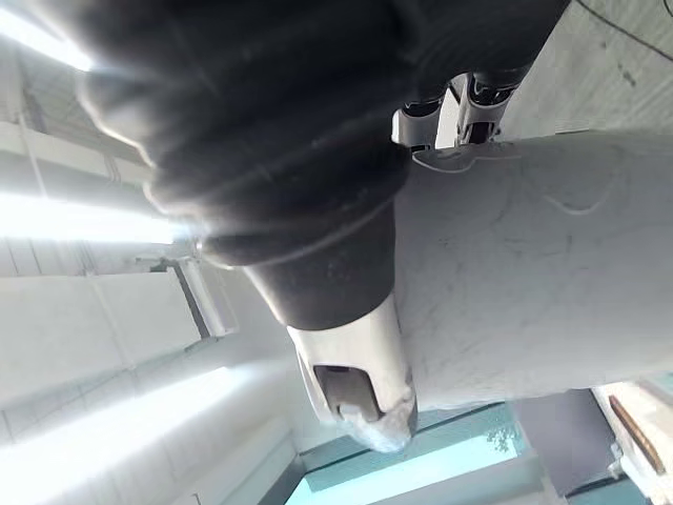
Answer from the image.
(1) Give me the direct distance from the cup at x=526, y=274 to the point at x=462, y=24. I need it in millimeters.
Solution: 59 millimeters
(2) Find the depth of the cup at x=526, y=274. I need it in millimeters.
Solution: 81 millimeters
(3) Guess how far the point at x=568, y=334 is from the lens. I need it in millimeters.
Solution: 85 millimeters
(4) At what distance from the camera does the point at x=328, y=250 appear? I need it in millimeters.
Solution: 67 millimeters
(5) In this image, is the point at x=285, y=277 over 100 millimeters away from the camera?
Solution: no
